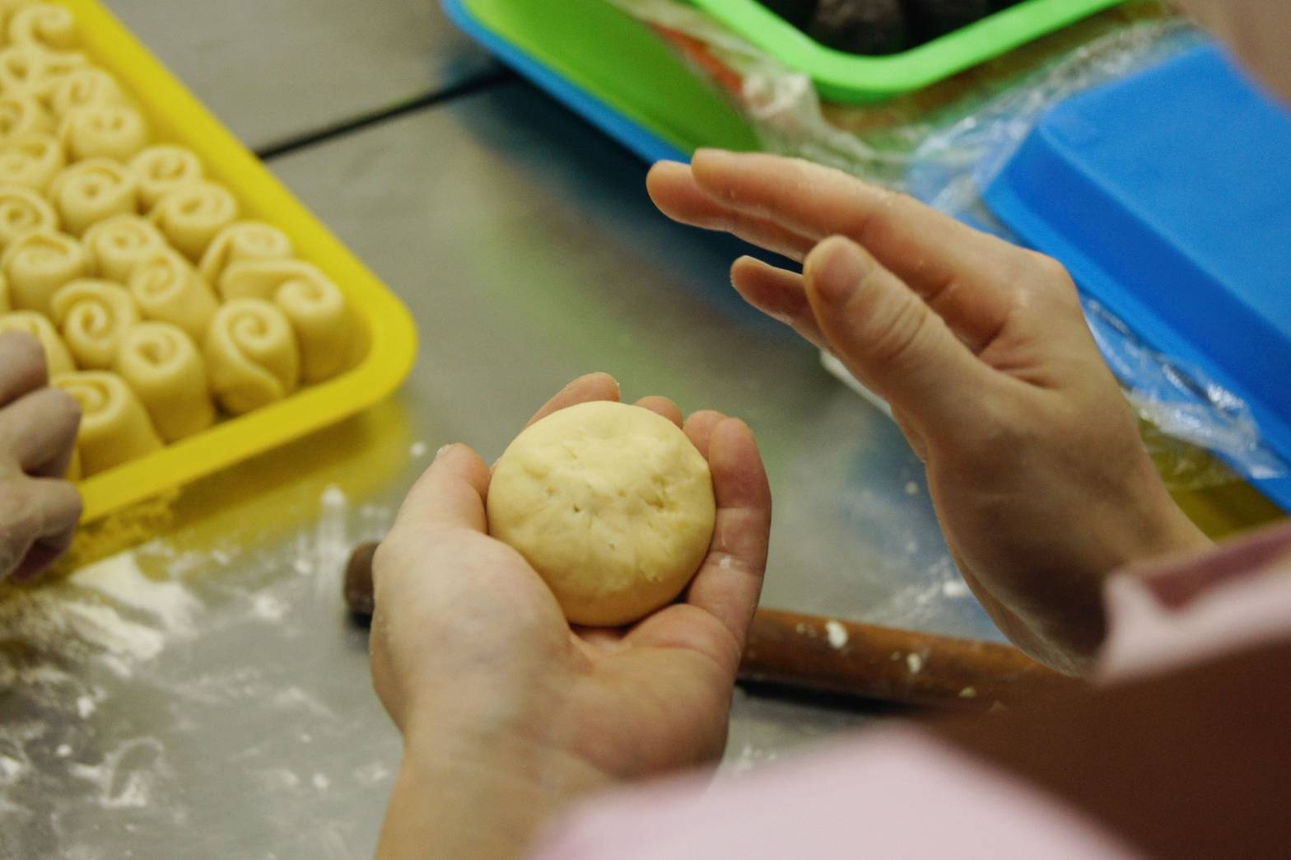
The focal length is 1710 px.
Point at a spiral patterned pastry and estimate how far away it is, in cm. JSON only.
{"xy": [300, 309], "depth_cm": 60.2}
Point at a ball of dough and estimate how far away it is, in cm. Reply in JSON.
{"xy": [604, 507], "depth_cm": 45.8}
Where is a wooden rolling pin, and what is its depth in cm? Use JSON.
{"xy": [845, 657], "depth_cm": 51.5}
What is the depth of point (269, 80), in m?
0.74
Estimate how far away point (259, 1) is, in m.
0.80
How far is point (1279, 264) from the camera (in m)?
0.56
